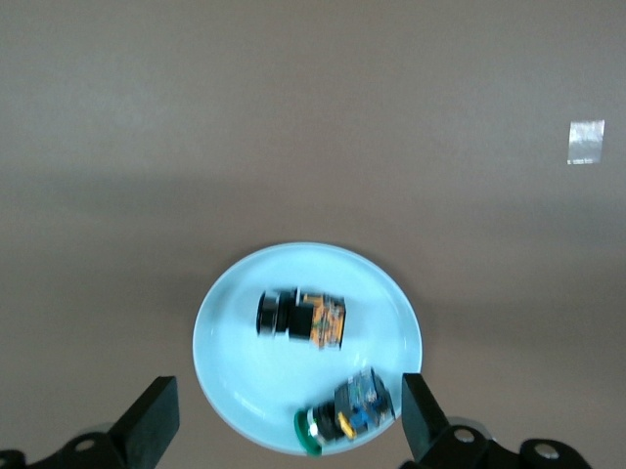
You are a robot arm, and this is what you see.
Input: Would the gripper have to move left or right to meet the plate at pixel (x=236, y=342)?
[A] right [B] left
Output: B
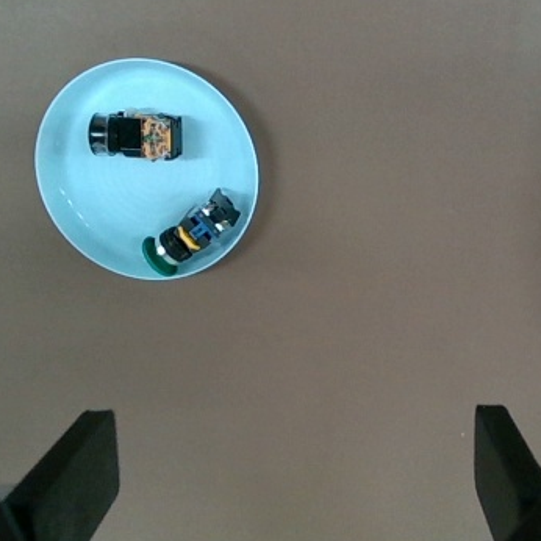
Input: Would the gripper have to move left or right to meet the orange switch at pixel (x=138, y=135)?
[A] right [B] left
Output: B
